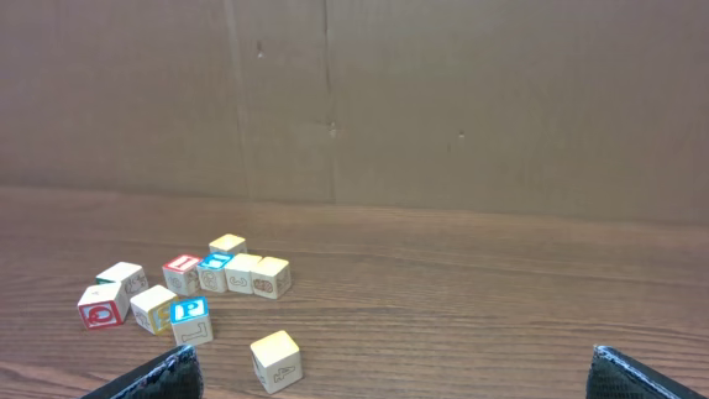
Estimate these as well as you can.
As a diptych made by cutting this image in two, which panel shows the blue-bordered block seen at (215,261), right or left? left
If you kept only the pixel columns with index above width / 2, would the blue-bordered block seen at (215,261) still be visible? no
